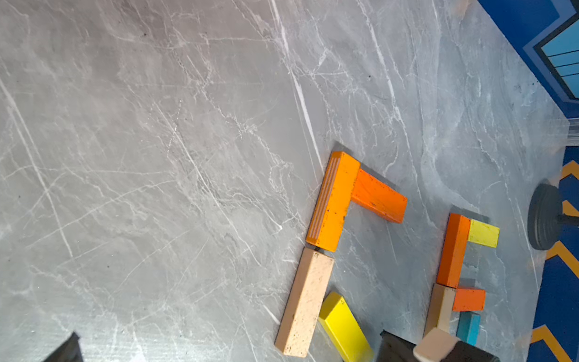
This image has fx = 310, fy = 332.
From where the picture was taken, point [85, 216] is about 7.1 inches away.
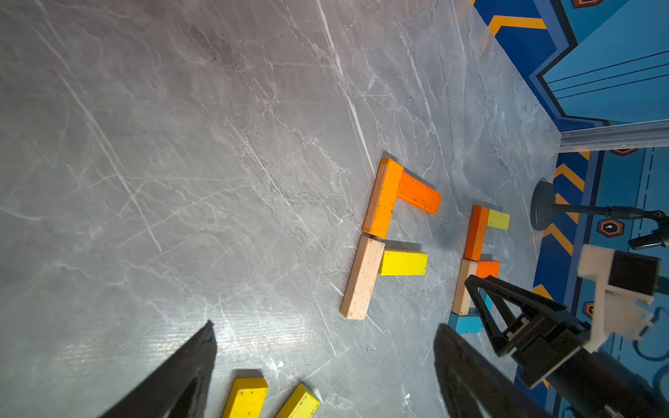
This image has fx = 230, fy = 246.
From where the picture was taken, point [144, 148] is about 6.5 inches away.
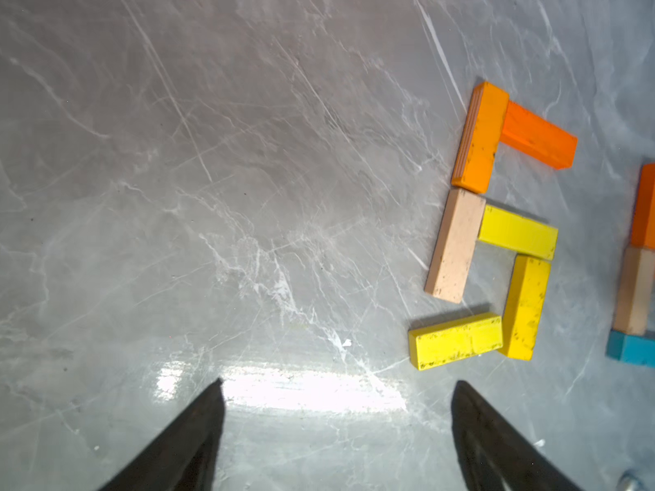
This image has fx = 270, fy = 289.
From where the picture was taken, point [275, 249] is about 8.2 inches away.
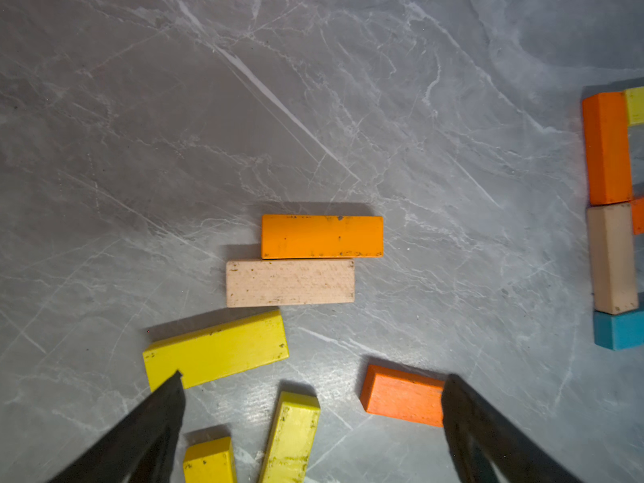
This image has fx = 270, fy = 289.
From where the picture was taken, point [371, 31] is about 8.1 inches away.
